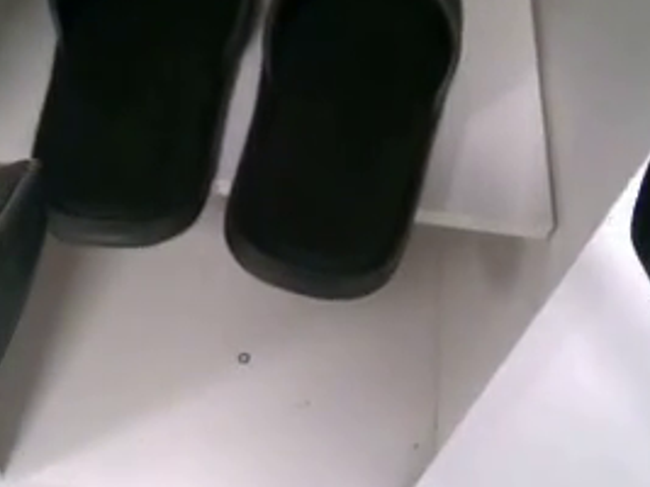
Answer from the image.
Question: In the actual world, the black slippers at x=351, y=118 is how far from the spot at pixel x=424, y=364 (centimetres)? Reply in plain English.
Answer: It comes to 26.4cm.

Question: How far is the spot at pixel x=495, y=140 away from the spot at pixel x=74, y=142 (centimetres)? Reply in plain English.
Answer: ~17.8cm

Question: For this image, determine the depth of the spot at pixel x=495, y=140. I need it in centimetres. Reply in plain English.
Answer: Approximately 34.9cm.

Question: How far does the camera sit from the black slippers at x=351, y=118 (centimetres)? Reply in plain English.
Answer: The depth is 32.6cm.

